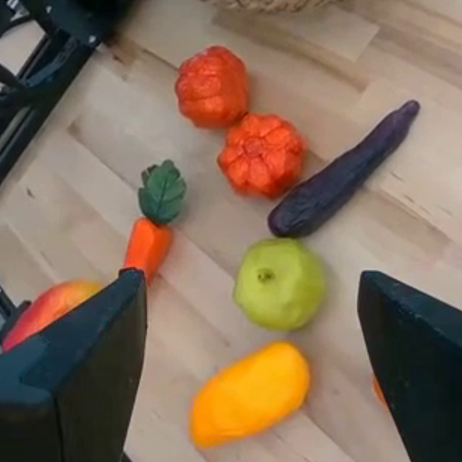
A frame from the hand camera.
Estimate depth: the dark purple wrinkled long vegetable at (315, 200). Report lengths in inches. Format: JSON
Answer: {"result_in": 16.3}
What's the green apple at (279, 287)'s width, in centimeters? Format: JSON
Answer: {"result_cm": 7.0}
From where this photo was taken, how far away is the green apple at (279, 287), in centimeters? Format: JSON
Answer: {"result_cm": 37.6}
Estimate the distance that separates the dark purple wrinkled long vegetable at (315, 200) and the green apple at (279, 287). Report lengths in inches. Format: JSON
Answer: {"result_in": 3.4}
